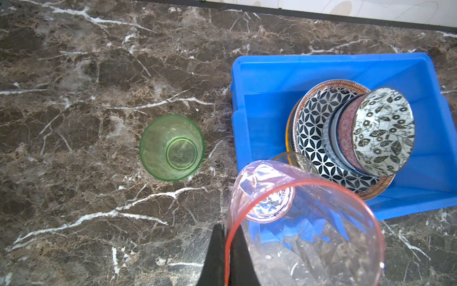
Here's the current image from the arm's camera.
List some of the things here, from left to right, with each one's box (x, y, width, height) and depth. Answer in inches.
- black white patterned plate: [293, 80, 100, 119], 12.2 in
- floral patterned bowl: [322, 97, 38, 76], 9.8 in
- floral patterned bowl: [337, 87, 78, 90], 10.4 in

